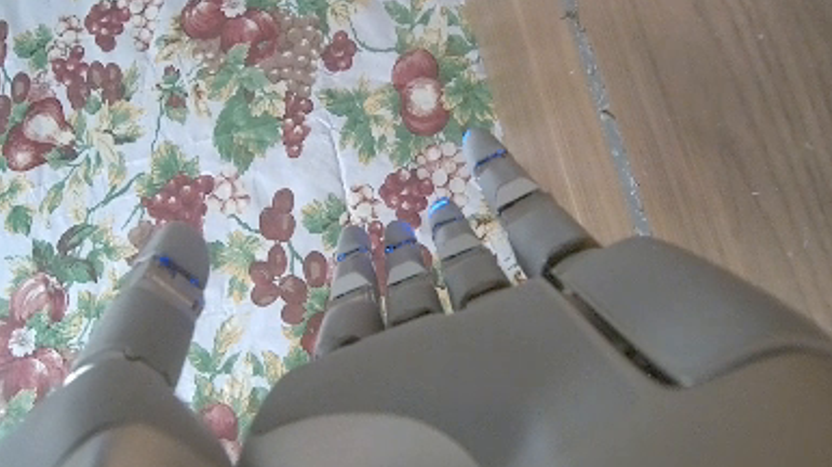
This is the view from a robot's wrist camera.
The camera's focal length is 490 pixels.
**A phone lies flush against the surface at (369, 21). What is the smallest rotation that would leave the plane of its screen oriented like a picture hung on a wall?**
0°

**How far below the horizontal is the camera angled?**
0°

